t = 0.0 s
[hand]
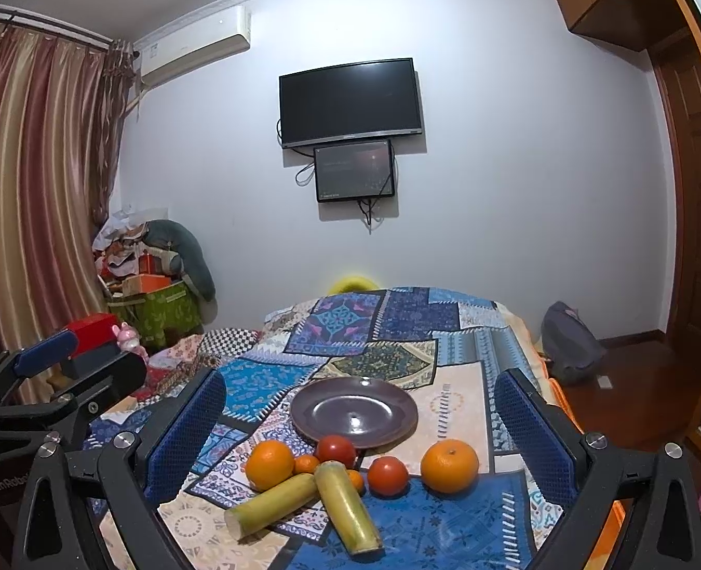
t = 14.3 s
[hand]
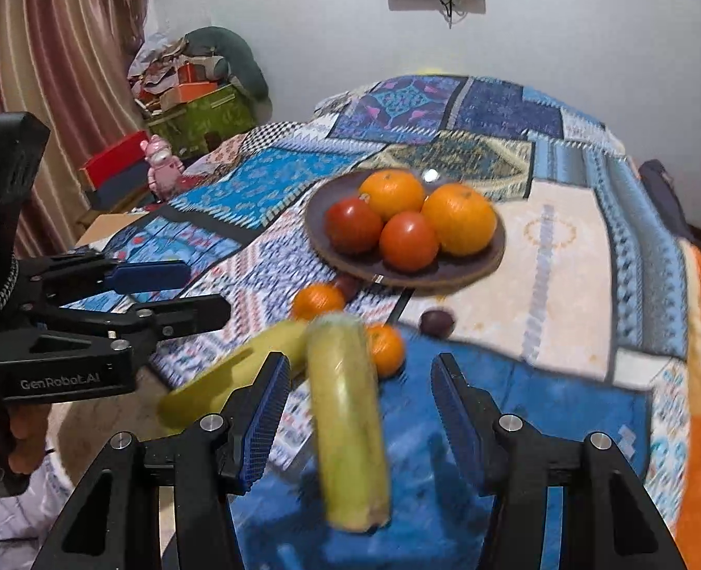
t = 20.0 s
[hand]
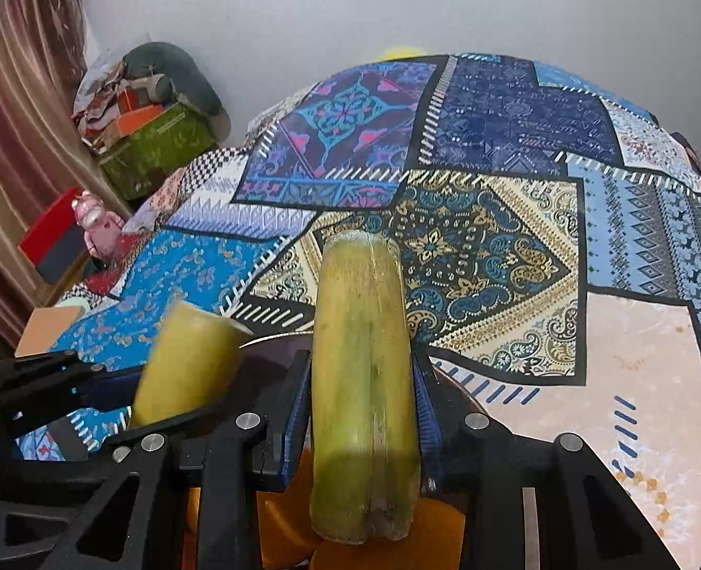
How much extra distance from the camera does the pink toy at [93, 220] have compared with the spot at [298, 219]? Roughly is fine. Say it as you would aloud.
Thirty-six centimetres
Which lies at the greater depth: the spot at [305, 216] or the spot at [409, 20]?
The spot at [409, 20]
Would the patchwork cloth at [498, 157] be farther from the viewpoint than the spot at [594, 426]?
Yes
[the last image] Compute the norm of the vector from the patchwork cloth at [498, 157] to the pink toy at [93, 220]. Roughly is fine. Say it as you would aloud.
Ninety-five centimetres
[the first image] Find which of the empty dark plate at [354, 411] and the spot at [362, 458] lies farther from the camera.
The empty dark plate at [354, 411]
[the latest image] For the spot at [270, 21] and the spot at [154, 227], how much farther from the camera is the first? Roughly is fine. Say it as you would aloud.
Fifteen centimetres
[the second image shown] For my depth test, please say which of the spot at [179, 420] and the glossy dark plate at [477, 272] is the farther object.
The glossy dark plate at [477, 272]
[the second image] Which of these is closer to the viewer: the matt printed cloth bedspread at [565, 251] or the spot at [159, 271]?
The spot at [159, 271]
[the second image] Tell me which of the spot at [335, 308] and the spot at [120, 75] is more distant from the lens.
The spot at [120, 75]
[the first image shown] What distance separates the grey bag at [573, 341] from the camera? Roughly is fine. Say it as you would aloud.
One hundred thirty-two centimetres
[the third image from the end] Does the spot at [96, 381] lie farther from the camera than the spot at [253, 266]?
No
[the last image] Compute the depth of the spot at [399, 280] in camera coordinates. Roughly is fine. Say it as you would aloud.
Twelve centimetres
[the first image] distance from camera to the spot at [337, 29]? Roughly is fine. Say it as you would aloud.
One hundred forty-two centimetres
